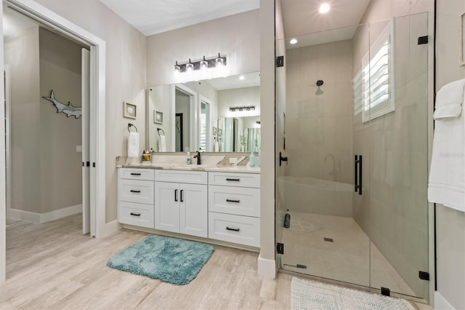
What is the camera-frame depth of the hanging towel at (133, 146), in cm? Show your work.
Edges: (133, 131), (133, 157)
Actual size across the view ~ 36.0 cm
Apparent size = 157 - 131 = 26 px
Focal length ~ 200 px
Distance = focal length * actual size / apparent size = 200 * 36.0 / 26 = 276.9 cm
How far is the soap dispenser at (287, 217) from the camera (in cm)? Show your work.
Edges: (287, 209), (286, 228)
Actual size across the view ~ 17.8 cm
Apparent size = sqrt((287 - 286)**2 + (228 - 209)**2) = 19 px
Distance = focal length * actual size / apparent size = 200 * 17.8 / 19 = 187.4 cm
